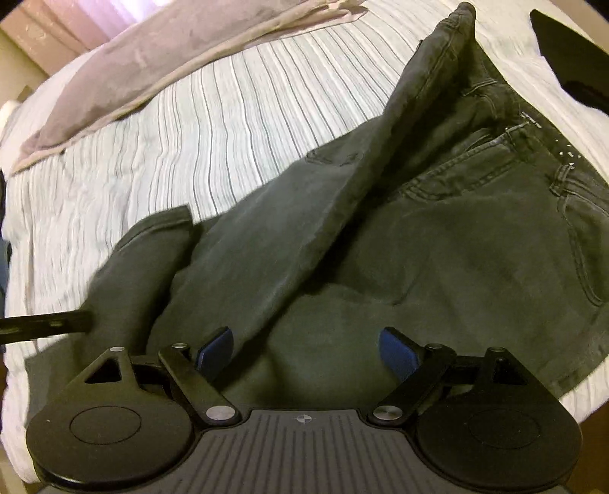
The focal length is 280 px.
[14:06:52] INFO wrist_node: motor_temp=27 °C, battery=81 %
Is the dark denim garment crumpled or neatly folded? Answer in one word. Crumpled
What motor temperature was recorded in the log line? The motor temperature was recorded as 27 °C.
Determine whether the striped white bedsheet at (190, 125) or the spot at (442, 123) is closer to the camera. spot at (442, 123)
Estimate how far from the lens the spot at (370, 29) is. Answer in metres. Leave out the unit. 0.330
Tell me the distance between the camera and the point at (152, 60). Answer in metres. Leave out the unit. 0.386
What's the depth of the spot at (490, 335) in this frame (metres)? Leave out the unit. 0.151
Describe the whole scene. A dark grey-green denim garment lies spread out over a pale striped sheet on a bed. A mauve fabric item with a lighter border lies near the top left, and a black item is at the upper right. Two dark gripper jaws with blue parts reach in from the bottom edge.
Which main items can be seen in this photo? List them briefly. Dark denim garment, striped sheet, mauve fabric item, gripper
